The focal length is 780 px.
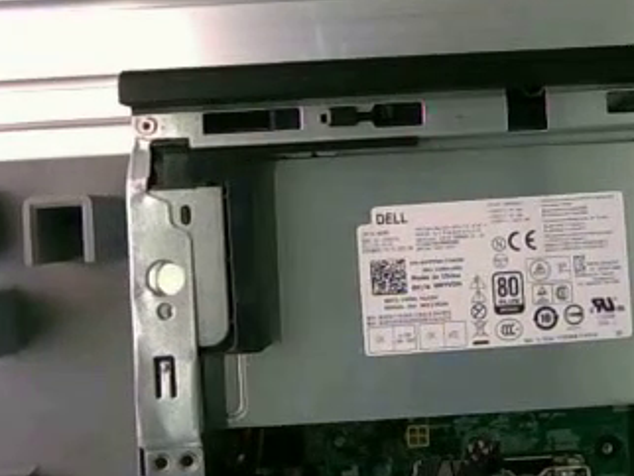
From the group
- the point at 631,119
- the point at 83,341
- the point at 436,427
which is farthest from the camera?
the point at 83,341

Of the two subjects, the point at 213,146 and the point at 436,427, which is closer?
the point at 213,146

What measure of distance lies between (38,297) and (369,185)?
9.00 inches

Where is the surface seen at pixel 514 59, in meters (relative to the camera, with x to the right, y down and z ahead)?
(0.054, -0.048, 0.206)

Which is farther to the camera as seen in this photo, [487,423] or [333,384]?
[487,423]

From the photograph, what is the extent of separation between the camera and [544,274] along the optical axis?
0.22 m

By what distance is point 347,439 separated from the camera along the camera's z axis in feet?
1.21

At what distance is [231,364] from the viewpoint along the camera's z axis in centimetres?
22.8

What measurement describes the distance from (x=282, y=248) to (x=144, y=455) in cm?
6.6

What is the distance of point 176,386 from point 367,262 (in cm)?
6.2

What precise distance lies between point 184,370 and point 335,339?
42 mm

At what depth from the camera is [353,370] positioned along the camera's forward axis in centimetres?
22.6

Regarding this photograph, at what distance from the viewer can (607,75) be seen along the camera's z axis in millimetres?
204

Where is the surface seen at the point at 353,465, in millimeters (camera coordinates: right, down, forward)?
(18, 105, 368)

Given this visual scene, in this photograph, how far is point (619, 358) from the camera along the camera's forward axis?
218mm

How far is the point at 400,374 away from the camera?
0.23 meters

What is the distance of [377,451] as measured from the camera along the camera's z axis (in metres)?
0.37

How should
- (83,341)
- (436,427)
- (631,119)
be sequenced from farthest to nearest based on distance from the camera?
(83,341) → (436,427) → (631,119)

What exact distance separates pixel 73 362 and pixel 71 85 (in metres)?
0.14

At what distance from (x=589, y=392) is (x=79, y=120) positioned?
0.915ft

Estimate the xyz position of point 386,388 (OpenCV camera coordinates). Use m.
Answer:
(0.020, 0.043, 0.225)

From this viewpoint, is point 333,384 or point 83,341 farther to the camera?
point 83,341

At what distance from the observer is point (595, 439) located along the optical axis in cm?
35.8
